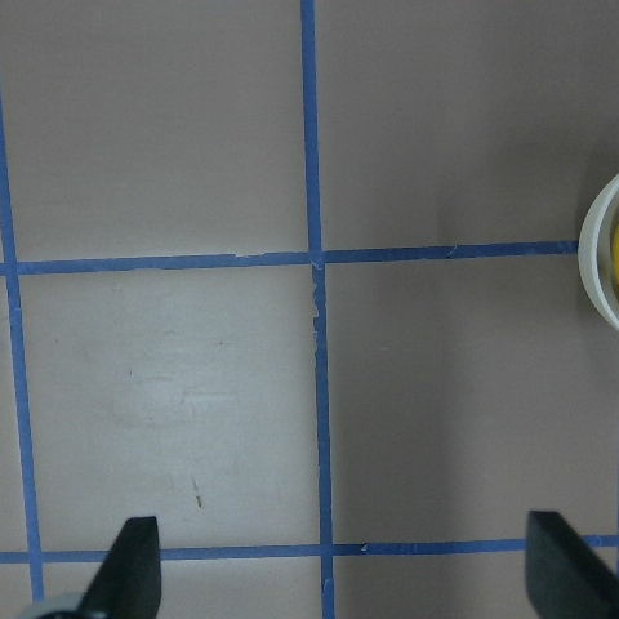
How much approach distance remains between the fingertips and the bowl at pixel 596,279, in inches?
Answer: 9.5 inches more.
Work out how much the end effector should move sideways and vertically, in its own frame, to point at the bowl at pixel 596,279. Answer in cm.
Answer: To center the bowl at pixel 596,279 on the tool axis, the gripper moves 18.5 centimetres to the right and 5.2 centimetres up.
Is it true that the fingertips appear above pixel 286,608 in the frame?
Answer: Yes.
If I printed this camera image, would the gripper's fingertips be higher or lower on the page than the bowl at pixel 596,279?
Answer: In the camera image, the gripper's fingertips appear lower than the bowl at pixel 596,279.
